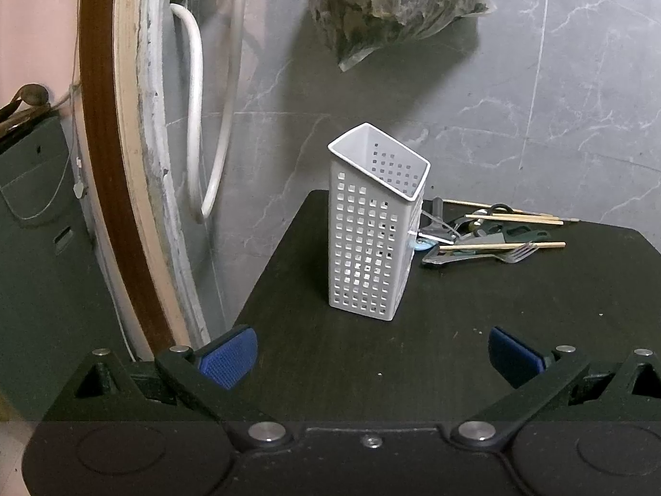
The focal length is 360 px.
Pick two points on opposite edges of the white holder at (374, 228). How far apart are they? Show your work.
Physical span ~ 20.0 cm
Opposite edges: (351, 312), (383, 132)
Apparent span = sqrt((383 - 351)**2 + (312 - 132)**2) = 183 px
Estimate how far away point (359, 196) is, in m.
0.304
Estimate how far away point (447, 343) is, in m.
0.345
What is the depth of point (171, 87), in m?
0.514
